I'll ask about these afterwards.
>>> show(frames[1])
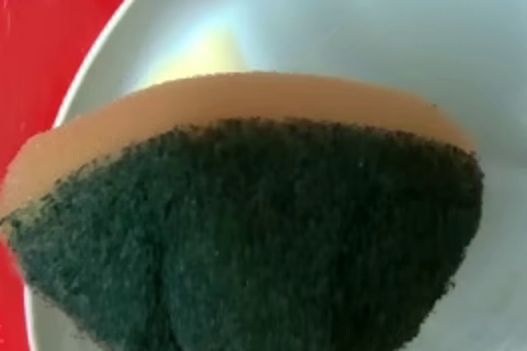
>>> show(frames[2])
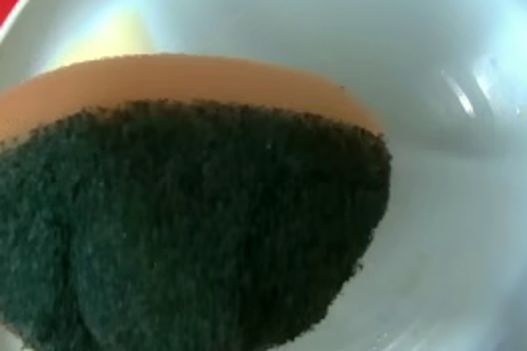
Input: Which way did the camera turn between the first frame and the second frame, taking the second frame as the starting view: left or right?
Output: left
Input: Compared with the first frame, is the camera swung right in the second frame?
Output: yes
